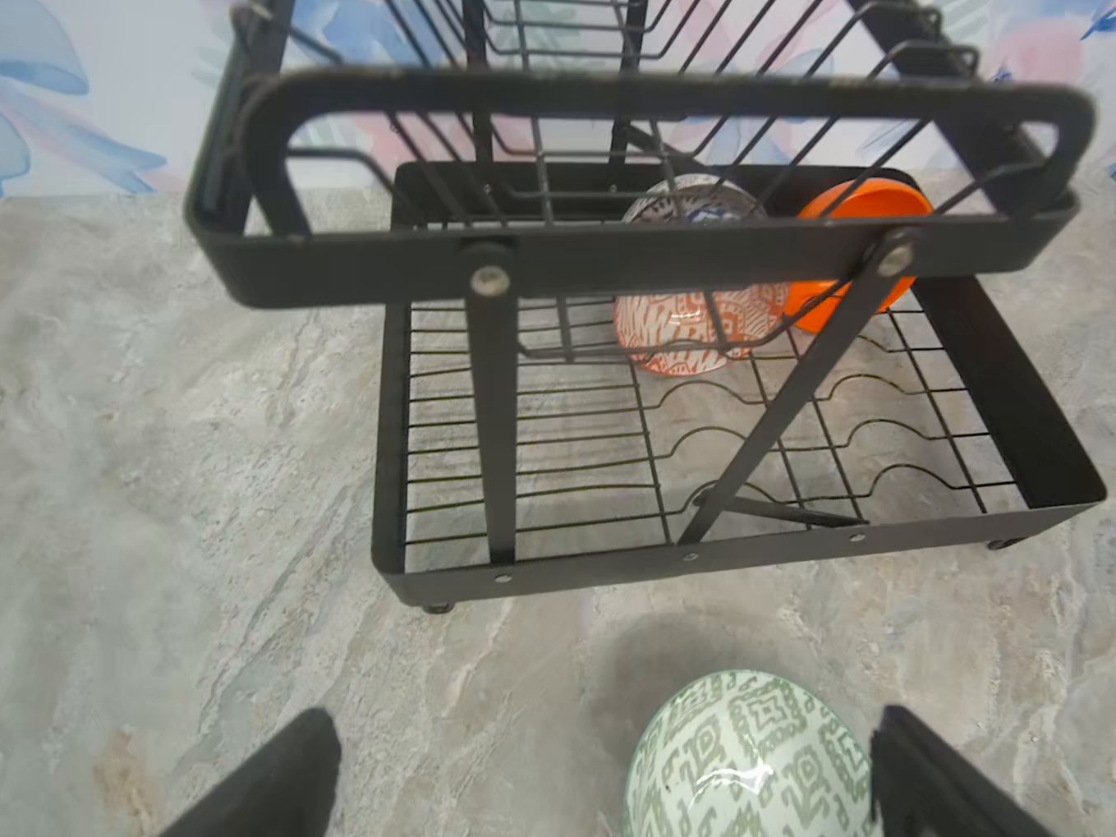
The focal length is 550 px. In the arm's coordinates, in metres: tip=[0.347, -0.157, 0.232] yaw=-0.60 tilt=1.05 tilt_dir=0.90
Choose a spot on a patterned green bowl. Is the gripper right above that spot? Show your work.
Patterned green bowl: at (751, 784)
Spot straight below the gripper: (553, 775)
Offset right in the picture ≈ 0.102 m
Offset up in the picture ≈ -0.004 m
Picture right, in the arm's axes = (cos(yaw), sin(yaw)) = (cos(-0.60), sin(-0.60)) = (0.825, -0.565)
Picture up, in the arm's axes = (-sin(yaw), cos(yaw)) = (0.565, 0.825)
Move = offset right × picture right + offset up × picture up = 0.102 × (0.825, -0.565) + (-0.004) × (0.565, 0.825) = (0.082, -0.061) m
Target = tip + move = (0.347, -0.157) + (0.082, -0.061) = (0.429, -0.218) m
Length of the move = √(0.082² + (-0.061)²) = 0.102 m
Lined up (within 0.02 m)? 0.102 ≥ 0.02, so no
